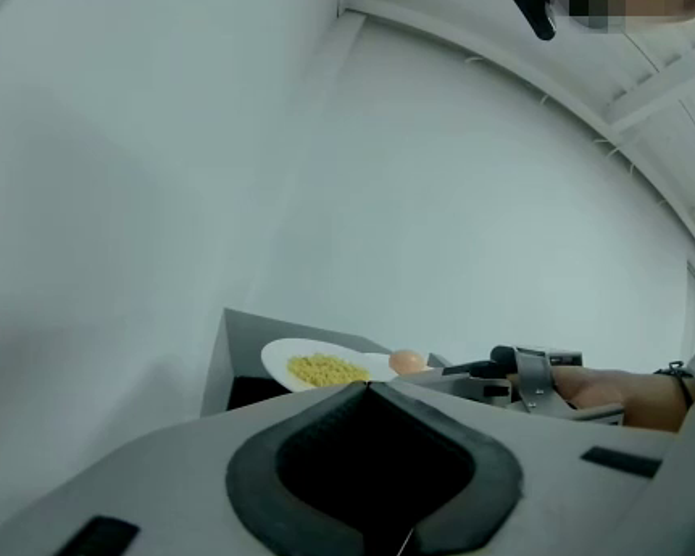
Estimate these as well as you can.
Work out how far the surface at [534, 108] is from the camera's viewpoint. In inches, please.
43.0 inches
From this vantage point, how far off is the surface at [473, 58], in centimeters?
106.0 centimeters
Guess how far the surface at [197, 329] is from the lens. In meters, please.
0.849 meters
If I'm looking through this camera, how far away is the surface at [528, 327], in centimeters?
105.0 centimeters
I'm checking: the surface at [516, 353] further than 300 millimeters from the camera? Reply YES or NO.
NO
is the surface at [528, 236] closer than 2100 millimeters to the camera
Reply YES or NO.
YES
